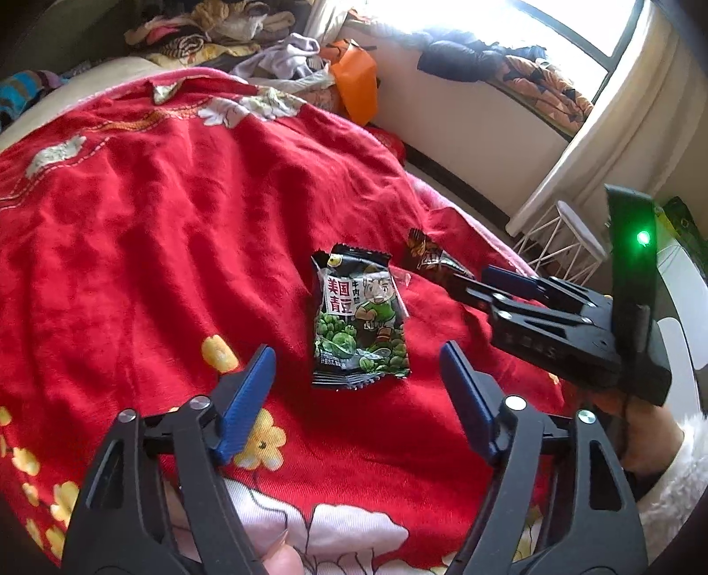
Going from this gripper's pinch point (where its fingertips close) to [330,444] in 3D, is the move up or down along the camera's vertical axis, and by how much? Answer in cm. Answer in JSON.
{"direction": "down", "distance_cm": 4.0}

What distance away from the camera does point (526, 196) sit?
1.134 m

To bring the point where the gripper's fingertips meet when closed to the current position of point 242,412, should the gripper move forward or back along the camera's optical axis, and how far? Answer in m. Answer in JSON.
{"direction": "back", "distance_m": 0.054}

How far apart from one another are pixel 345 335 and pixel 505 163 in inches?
54.91

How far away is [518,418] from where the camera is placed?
6.2 centimetres

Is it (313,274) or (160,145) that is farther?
(160,145)

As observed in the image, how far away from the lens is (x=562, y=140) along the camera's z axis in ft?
2.811

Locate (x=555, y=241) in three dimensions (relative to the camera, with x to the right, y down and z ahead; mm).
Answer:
(852, -172, 918)

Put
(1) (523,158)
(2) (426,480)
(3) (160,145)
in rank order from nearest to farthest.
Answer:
(2) (426,480)
(3) (160,145)
(1) (523,158)

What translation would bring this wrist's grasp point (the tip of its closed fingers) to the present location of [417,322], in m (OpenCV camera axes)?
(0.039, -0.010, 0.032)

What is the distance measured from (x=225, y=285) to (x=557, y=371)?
18.0cm

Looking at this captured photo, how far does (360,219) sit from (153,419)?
17.5cm

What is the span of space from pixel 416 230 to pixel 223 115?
25.0cm

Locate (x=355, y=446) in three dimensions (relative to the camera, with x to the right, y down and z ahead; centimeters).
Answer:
(0.1, 7.8, 11.3)

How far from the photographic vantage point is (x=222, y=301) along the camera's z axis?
128mm

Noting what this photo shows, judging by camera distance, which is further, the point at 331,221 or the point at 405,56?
the point at 405,56

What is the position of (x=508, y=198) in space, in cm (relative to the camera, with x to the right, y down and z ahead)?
(80.4, -43.7, 121.2)

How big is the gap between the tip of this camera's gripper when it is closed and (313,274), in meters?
0.047

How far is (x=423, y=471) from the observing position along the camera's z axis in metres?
0.113

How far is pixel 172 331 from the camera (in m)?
0.107

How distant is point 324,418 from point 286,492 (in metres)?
0.040

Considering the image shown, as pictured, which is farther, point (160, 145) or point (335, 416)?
point (160, 145)

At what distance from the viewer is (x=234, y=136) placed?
224mm

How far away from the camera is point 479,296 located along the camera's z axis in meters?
0.170

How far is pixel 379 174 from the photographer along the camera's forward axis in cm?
23.3

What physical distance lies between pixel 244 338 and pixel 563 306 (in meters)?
0.217

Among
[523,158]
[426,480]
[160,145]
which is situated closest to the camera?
[426,480]
